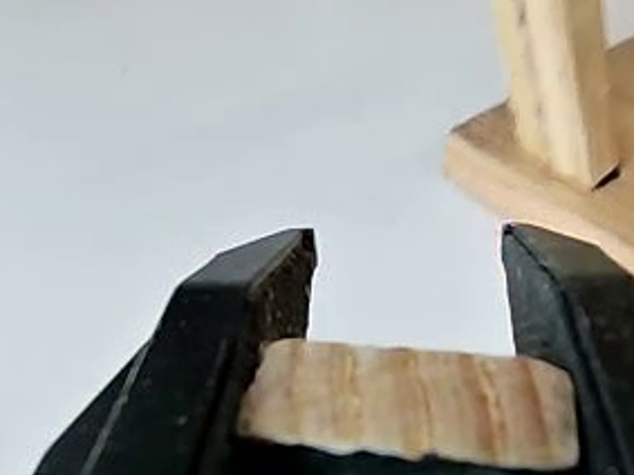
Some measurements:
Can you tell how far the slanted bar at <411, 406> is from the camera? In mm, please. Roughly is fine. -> 65 mm or so.
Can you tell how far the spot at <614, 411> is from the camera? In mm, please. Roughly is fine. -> 57 mm or so.
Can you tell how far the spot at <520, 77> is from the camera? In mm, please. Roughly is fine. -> 219 mm or so.
